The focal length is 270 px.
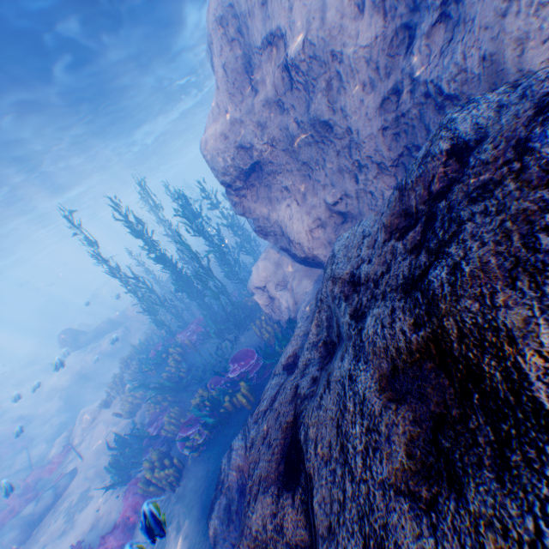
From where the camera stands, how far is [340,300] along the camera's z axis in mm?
2922

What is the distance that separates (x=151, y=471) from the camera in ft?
25.2

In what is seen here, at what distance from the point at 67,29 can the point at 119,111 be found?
8.77 metres

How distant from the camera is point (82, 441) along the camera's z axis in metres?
13.1

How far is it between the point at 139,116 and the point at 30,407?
2422 centimetres

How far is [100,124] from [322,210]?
17.7m

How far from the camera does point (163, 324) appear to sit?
13.4m

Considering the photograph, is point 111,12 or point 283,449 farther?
point 111,12

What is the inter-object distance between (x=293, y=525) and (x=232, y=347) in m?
8.60

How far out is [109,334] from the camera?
1006 inches

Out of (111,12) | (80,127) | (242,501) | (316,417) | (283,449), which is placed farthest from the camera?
(80,127)

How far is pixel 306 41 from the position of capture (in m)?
5.79

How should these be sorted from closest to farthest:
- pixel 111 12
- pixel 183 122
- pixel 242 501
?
1. pixel 242 501
2. pixel 111 12
3. pixel 183 122

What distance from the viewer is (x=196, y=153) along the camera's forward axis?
59875 millimetres

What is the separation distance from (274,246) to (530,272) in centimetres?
839

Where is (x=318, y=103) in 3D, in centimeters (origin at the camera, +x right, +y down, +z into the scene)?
(99, -385, 617)

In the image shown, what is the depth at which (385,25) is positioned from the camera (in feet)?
16.2

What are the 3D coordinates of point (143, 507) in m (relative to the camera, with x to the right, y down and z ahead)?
(-1.84, 3.28, 3.86)

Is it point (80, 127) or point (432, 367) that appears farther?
point (80, 127)

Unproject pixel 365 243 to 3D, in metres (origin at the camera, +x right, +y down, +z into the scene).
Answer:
(1.06, -0.36, 3.19)

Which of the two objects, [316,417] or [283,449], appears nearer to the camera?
[316,417]

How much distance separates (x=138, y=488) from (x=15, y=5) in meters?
14.2

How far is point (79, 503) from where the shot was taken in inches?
389
